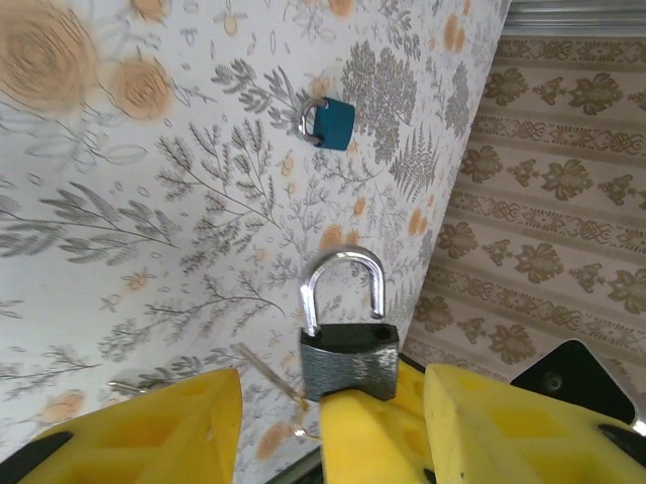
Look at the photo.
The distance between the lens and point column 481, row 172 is 27 inches.
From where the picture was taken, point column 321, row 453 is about 19 inches away.
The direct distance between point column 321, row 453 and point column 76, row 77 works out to 19 inches.
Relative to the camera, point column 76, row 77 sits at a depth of 6 inches.
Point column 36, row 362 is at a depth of 7 inches.
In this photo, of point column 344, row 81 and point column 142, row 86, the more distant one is point column 344, row 81.
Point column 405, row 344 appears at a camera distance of 29 inches.
